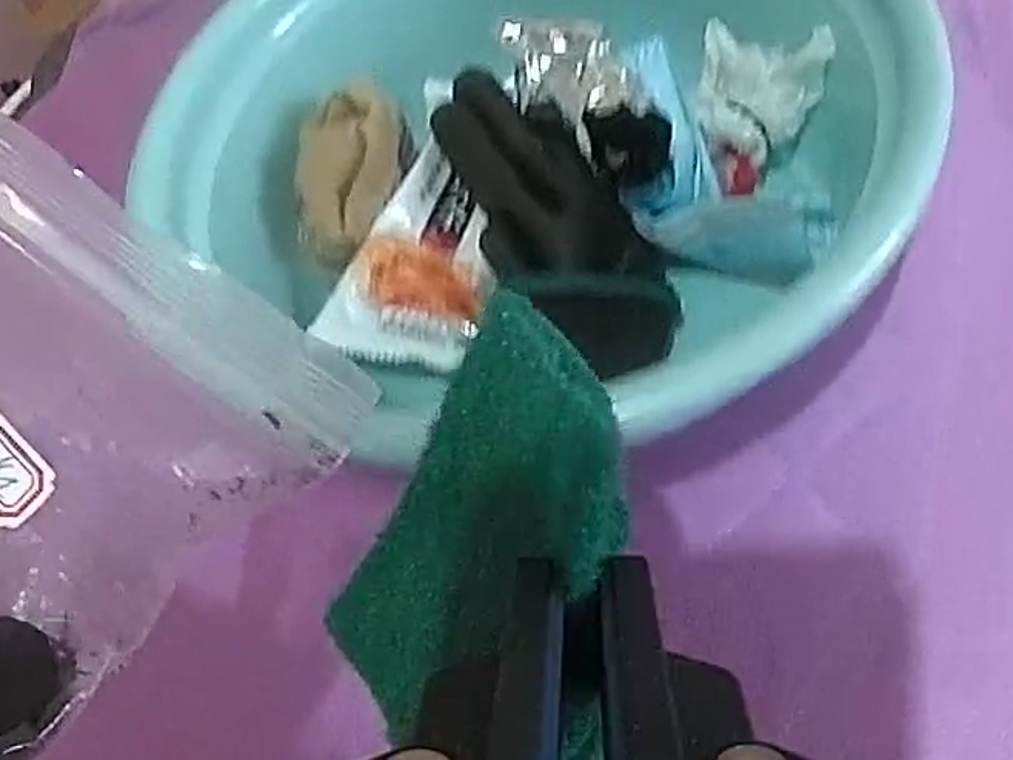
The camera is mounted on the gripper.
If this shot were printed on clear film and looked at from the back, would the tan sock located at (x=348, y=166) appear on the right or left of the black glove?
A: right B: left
A
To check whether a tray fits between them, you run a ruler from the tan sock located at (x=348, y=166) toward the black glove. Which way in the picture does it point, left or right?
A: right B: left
A
